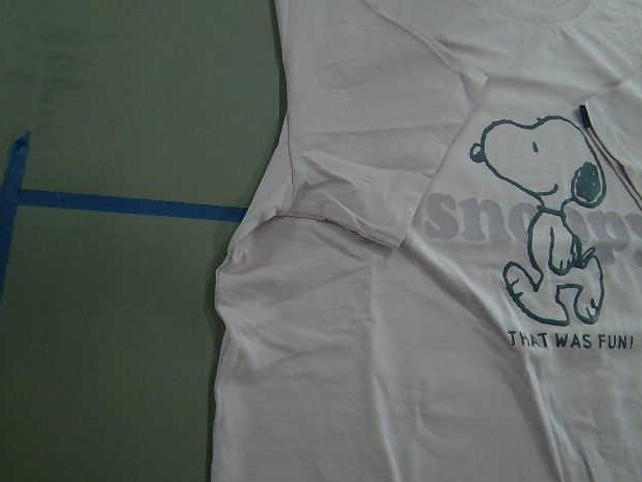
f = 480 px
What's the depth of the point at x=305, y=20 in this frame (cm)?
36.8
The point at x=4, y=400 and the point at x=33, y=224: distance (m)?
0.099
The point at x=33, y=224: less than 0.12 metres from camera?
Nope
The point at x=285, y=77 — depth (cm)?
35.2
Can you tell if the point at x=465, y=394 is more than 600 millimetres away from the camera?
Nope
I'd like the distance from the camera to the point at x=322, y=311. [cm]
31.3
